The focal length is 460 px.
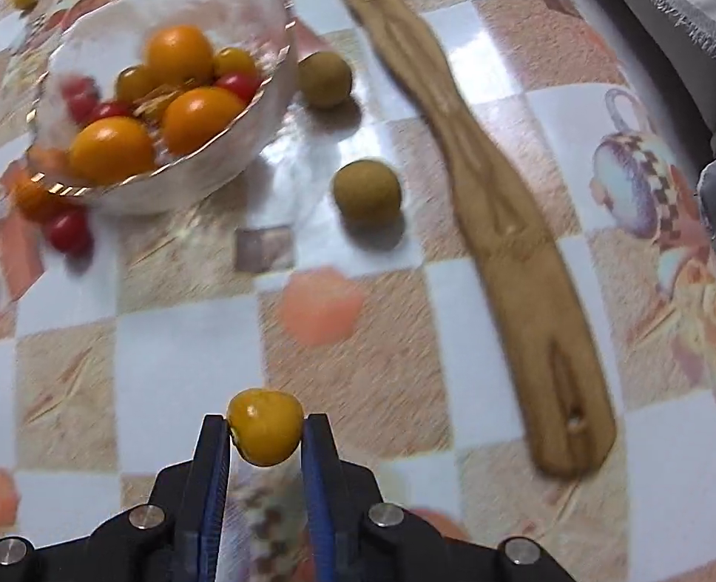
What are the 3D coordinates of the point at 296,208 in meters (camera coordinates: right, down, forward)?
(-0.023, -0.033, 0.177)

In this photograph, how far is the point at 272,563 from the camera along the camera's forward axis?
0.136 metres

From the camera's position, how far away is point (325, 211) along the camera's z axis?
176mm

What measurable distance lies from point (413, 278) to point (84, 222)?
0.143 m

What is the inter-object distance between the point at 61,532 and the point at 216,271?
0.437 feet

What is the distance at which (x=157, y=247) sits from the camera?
0.178 m

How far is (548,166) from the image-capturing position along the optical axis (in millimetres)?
165

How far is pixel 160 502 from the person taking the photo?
0.071m

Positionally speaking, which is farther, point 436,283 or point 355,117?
point 355,117

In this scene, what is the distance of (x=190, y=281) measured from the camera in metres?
0.172

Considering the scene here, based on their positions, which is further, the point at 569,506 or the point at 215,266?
the point at 215,266

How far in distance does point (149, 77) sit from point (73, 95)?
4.1cm

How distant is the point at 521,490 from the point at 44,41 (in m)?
0.399

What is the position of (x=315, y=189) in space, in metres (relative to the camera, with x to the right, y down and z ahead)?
(-0.016, -0.041, 0.179)

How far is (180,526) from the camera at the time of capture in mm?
65

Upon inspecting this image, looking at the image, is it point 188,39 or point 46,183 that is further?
point 188,39

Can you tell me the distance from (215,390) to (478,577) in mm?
120

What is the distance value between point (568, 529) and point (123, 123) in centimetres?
23.0

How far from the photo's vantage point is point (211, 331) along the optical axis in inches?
6.48

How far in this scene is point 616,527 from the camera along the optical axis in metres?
0.126

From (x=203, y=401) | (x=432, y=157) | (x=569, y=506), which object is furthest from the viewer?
(x=432, y=157)

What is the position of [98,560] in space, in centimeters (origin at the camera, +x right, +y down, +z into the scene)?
(-3.7, 4.1, 5.1)

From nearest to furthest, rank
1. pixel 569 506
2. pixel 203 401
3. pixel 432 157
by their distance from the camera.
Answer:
pixel 569 506 → pixel 203 401 → pixel 432 157
